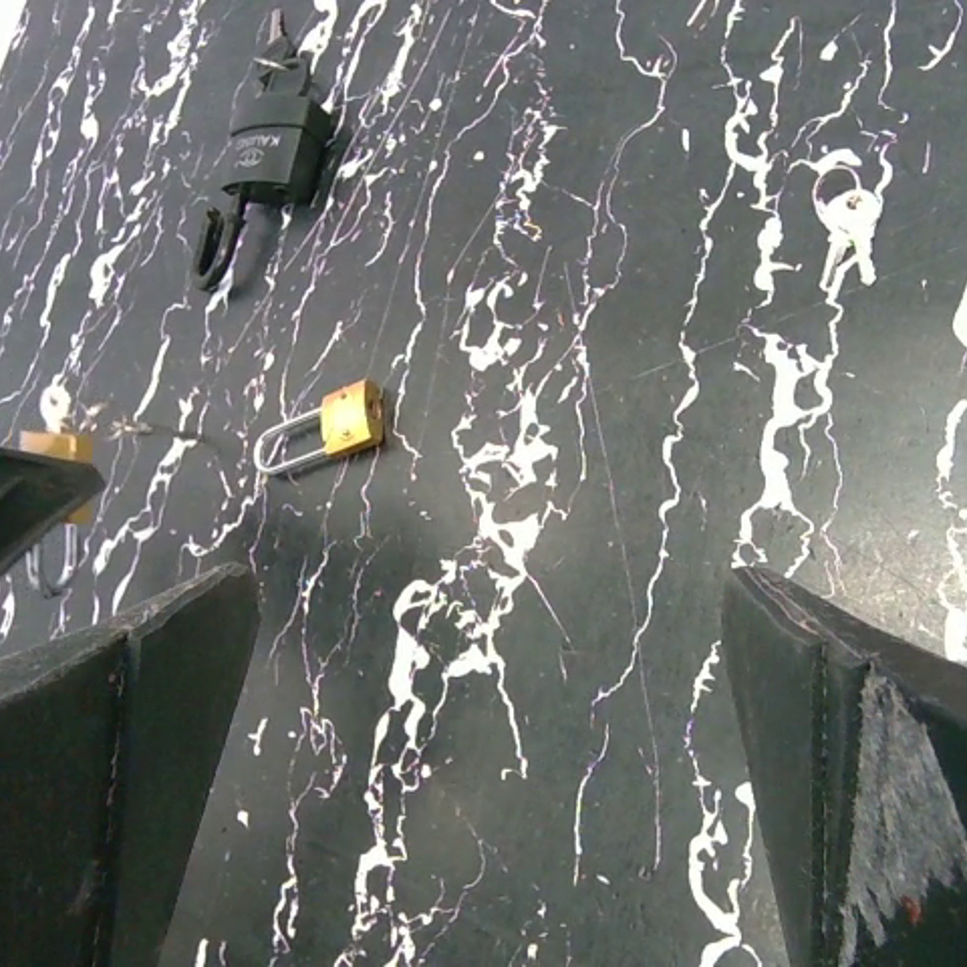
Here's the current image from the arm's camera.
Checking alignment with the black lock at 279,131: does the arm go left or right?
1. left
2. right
1
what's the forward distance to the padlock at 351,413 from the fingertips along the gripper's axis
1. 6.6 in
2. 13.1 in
1
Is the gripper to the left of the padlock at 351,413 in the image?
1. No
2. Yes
1
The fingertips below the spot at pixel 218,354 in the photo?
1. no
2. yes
2
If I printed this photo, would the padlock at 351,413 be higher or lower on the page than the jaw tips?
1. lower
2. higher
2
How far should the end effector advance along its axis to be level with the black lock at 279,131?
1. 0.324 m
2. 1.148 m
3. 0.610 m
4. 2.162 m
1
